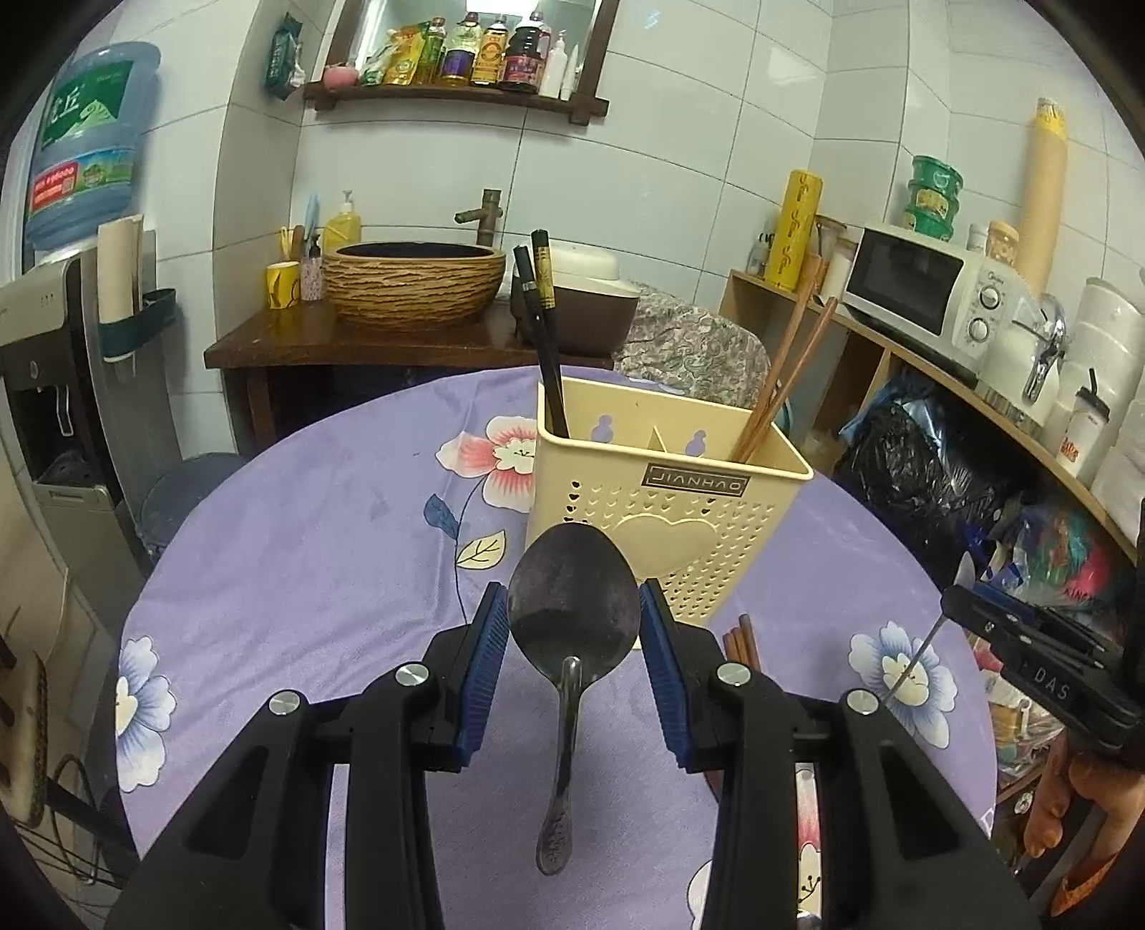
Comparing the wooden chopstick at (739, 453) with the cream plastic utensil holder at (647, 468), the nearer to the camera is the cream plastic utensil holder.
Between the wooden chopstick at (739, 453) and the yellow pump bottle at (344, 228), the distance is 1.05 metres.
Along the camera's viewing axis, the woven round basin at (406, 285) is 0.65 metres out.
